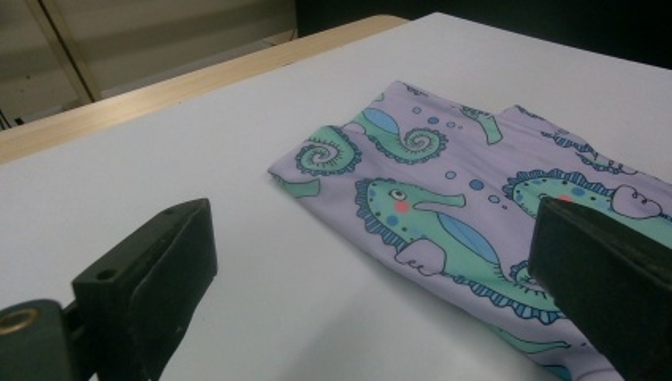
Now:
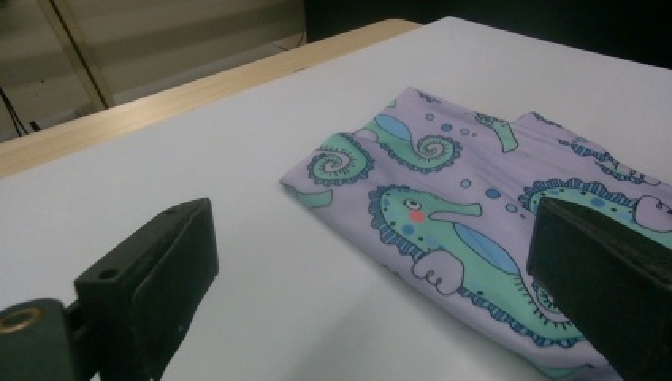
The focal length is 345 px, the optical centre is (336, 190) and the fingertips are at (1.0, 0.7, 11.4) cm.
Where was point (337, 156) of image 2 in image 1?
[325, 148]
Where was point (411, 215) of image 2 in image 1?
[396, 205]
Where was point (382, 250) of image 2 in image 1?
[367, 238]
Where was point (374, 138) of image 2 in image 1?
[362, 131]
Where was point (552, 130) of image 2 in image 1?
[535, 123]
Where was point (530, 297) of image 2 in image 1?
[509, 282]
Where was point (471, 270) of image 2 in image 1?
[453, 258]
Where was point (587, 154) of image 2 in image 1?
[568, 146]
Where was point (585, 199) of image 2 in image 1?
[566, 188]
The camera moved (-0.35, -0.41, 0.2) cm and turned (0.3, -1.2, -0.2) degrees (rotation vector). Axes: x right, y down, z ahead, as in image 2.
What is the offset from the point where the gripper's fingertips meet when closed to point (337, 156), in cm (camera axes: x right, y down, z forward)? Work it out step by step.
Same point in image 1: (325, 148)
Lens distortion: small
Corrected for the turn = (325, 148) rotated by (-0.3, 1.2, 0.2) degrees = (332, 150)
Disparity in y = 150 - 156 = -6 px, too small to triangulate
Depth ≈ 22.4 cm
Right of the camera = (x - centre x) × depth / focal length = (337 - 336) × 22.4 / 345 = 0.1 cm
Down from the camera = (y - centre y) × depth / focal length = (156 - 190) × 22.4 / 345 = -2.2 cm
Offset = (right, down, depth) - fingertips = (0.1, -2.2, 22.4) - (1.0, 0.7, 11.4) = (-0.9, -2.9, 11.0) cm
Between the fingers? no
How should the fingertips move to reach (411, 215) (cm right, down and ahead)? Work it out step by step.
Same point in image 1: (396, 205)
Lens distortion: small
Corrected for the turn = (396, 205) rotated by (-0.3, 1.2, 0.2) degrees = (403, 207)
Disparity in x = 403 - 411 = -8 px, too small to triangulate
Depth ≈ 18.7 cm
Right of the camera = (x - centre x) × depth / focal length = (411 - 336) × 18.7 / 345 = 4.1 cm
Down from the camera = (y - centre y) × depth / focal length = (215 - 190) × 18.7 / 345 = 1.4 cm
Offset = (right, down, depth) - fingertips = (4.1, 1.4, 18.7) - (1.0, 0.7, 11.4) = (3.1, 0.7, 7.3) cm
Between the fingers? no
